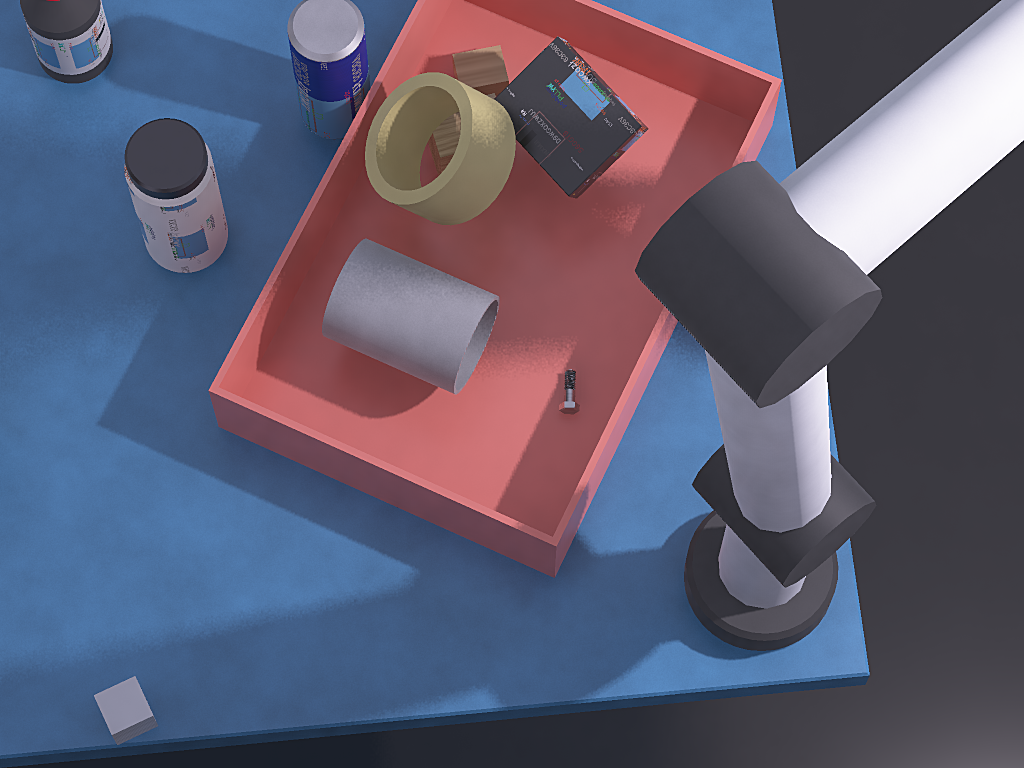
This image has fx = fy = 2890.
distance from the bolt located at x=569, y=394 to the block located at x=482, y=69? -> approx. 0.25 m
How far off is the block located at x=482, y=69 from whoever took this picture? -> approx. 2.10 m
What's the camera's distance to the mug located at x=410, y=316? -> approx. 1.95 m
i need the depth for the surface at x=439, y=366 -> approx. 1.96 m
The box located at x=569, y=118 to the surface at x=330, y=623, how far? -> approx. 0.39 m
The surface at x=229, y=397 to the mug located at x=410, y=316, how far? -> approx. 0.13 m
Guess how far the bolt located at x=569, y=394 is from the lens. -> approx. 2.02 m
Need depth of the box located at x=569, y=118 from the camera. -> approx. 2.01 m
